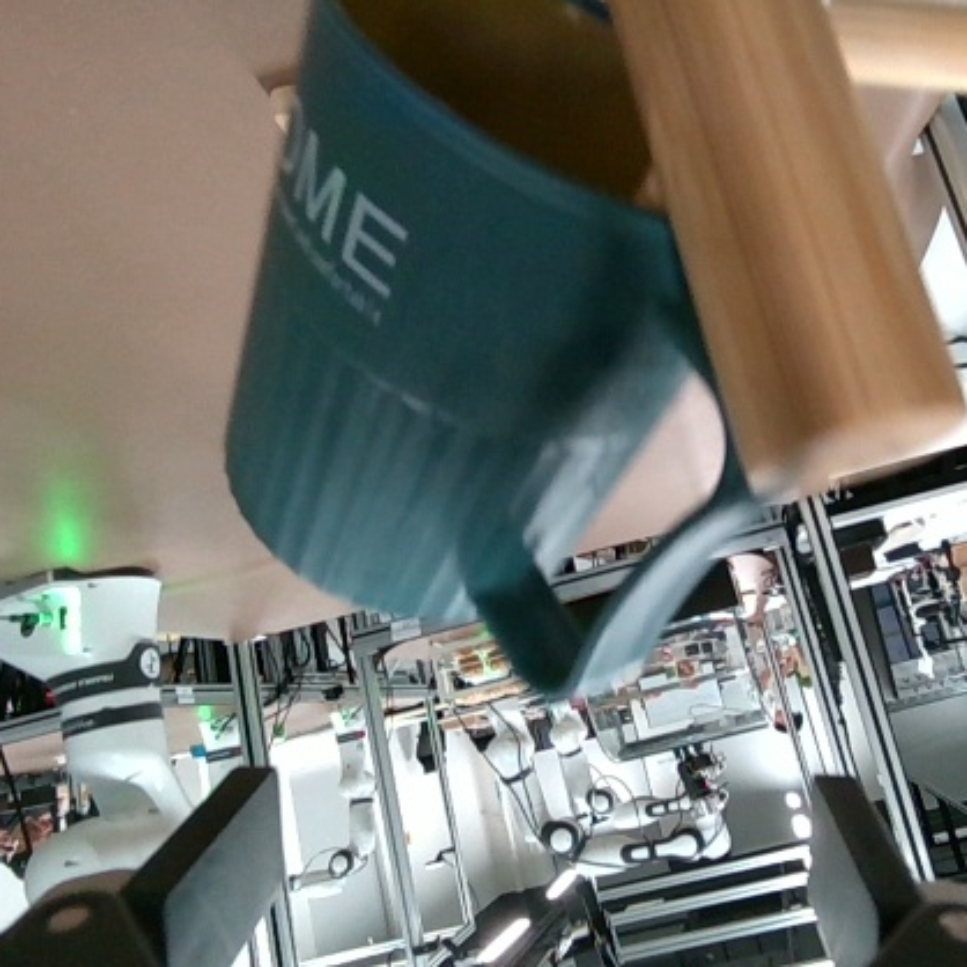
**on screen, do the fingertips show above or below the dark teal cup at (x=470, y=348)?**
below

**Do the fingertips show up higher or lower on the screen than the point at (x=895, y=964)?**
higher

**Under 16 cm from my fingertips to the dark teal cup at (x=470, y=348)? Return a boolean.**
true

